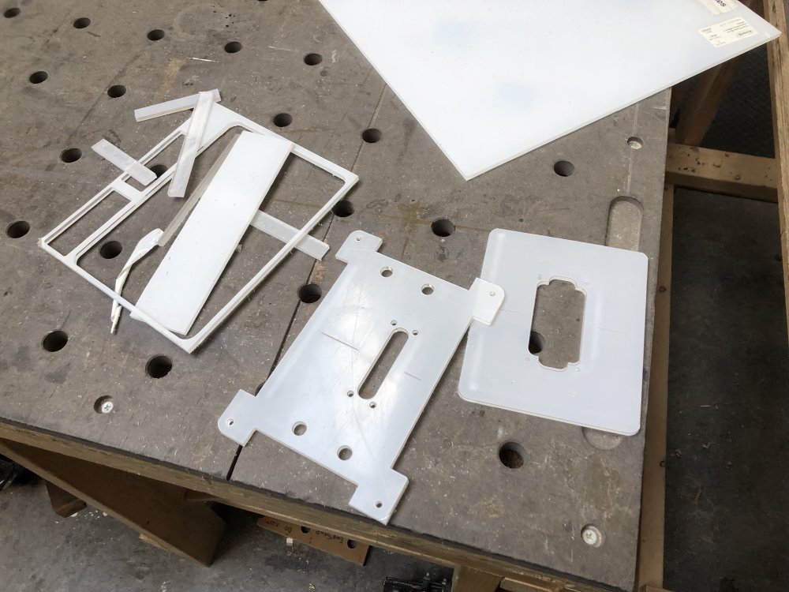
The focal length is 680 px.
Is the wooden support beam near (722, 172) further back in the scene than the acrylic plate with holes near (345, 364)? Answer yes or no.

yes

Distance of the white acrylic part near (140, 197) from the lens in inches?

Approximately 22.7 inches.

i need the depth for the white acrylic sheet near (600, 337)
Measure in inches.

20.1 inches from the camera.

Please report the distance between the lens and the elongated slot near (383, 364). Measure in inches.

19.9 inches from the camera.

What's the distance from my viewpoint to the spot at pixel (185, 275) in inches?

It's 21.1 inches away.

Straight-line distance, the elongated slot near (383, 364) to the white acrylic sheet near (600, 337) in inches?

6.4 inches

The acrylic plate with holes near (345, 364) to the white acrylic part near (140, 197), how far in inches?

They're about 9.3 inches apart.

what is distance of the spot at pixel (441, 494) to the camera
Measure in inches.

Depth: 18.2 inches.

